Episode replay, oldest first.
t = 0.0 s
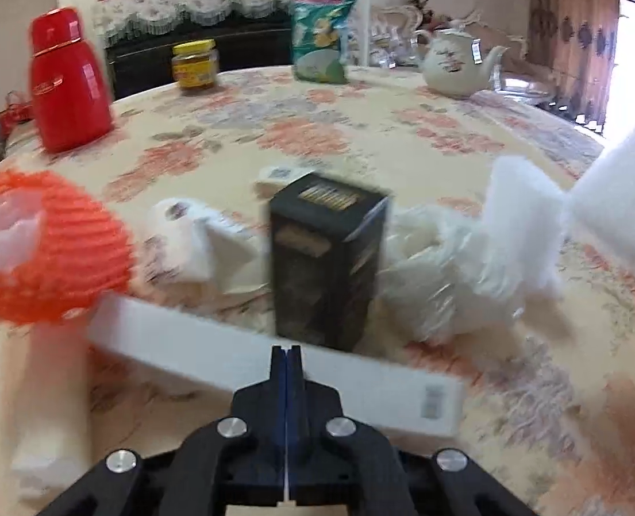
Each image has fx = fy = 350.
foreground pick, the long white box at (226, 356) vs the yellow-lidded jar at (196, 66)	the long white box
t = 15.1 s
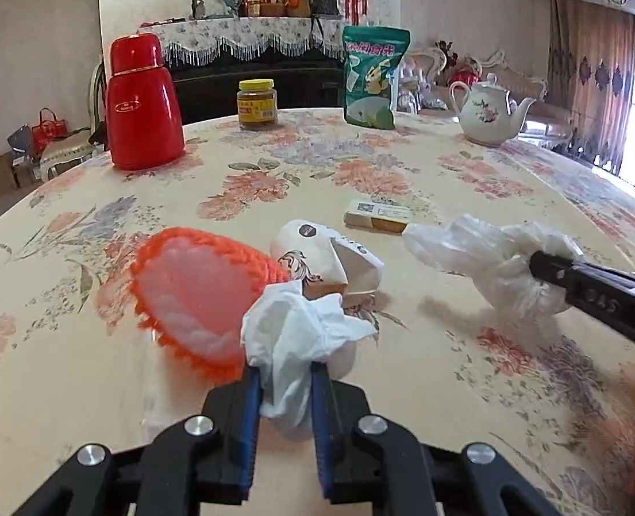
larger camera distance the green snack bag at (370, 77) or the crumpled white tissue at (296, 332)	the green snack bag
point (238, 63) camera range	2145 mm
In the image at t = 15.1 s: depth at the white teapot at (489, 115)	680 mm
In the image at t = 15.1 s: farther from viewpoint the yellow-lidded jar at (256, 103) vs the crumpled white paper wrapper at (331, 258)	the yellow-lidded jar
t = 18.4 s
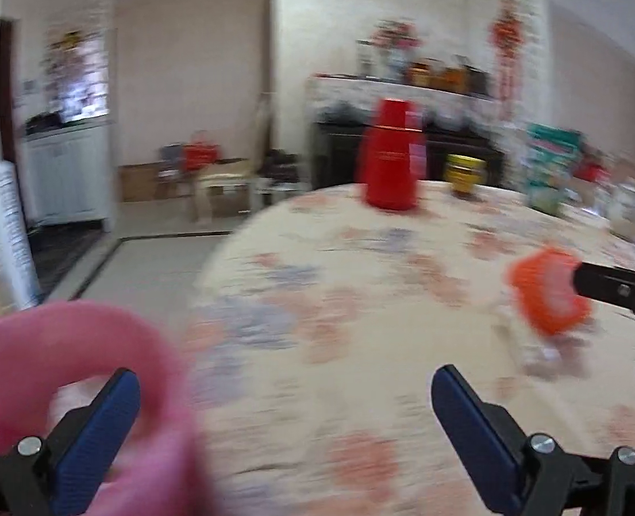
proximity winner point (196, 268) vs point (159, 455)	point (159, 455)
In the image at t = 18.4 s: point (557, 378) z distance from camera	267 mm
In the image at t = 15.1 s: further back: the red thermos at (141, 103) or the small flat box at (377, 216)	the red thermos
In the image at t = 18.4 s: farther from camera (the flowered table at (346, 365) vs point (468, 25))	point (468, 25)
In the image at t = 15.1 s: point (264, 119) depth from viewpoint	724 mm
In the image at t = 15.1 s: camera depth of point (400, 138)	701 mm
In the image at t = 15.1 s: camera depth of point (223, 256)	161 mm
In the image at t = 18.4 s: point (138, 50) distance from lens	3176 mm
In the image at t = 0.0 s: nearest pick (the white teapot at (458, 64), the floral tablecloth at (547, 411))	the floral tablecloth
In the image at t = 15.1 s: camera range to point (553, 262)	192 mm
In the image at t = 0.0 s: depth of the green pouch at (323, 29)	600 mm
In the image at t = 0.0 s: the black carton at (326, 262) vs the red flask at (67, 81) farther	the red flask
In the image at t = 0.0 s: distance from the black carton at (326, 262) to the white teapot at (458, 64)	666 mm
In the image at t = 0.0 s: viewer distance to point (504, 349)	181 mm
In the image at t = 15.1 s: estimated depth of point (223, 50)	2049 mm
